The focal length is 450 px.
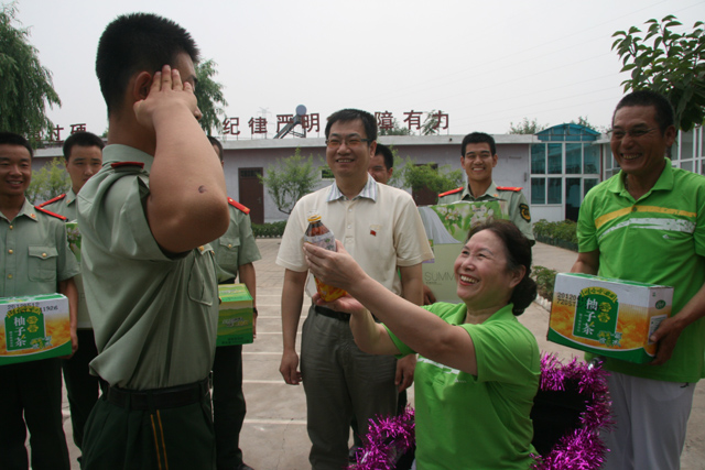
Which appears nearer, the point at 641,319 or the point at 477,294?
the point at 477,294

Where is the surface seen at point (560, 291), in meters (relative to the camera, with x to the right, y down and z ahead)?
(1.00, 0.27, 2.16)

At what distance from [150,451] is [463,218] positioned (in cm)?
240

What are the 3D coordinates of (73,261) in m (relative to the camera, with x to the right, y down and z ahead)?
(-1.77, 0.17, 2.83)

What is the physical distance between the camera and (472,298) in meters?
1.61

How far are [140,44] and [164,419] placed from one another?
1.03 meters

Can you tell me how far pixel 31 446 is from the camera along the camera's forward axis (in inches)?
96.0

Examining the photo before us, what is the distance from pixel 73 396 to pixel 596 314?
3.00m

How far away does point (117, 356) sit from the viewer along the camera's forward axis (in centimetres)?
120

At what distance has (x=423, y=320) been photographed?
1291mm

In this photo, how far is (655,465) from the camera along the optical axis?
203cm

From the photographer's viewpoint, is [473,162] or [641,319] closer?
[641,319]

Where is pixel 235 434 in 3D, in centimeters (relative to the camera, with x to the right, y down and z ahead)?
(-73, 124, 278)

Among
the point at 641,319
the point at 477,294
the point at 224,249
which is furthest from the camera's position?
the point at 224,249

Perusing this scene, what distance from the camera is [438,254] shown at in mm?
3121

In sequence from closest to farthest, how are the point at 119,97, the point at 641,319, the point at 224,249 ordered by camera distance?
the point at 119,97
the point at 641,319
the point at 224,249

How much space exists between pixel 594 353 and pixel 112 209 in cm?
209

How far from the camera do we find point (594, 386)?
1.69 meters

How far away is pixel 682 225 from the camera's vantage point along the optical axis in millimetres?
2080

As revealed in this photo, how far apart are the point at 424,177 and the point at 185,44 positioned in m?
15.1

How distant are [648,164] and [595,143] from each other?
1997 cm

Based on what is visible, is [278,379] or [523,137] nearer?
[278,379]

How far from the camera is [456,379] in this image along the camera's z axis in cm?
152
